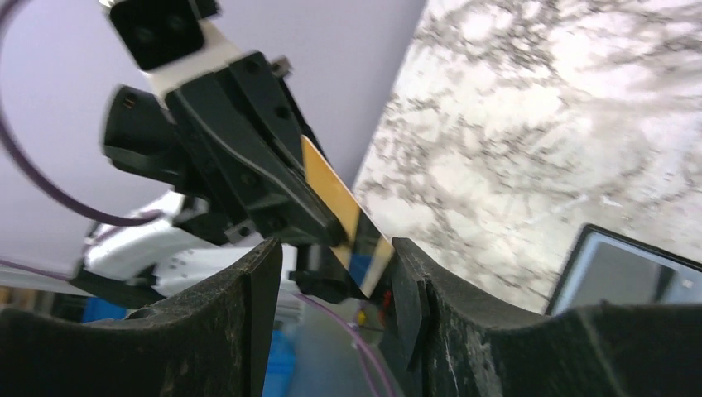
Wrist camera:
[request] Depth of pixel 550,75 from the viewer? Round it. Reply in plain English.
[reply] About 38 centimeters from the camera.
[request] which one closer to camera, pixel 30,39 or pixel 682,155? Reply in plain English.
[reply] That's pixel 682,155.
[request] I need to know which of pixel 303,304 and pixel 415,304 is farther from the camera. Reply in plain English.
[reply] I'd go with pixel 303,304.
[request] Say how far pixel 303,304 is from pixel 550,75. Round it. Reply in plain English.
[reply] My estimate is 67 centimeters.
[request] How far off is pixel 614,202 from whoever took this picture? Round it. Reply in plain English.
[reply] It's about 29 centimeters away.
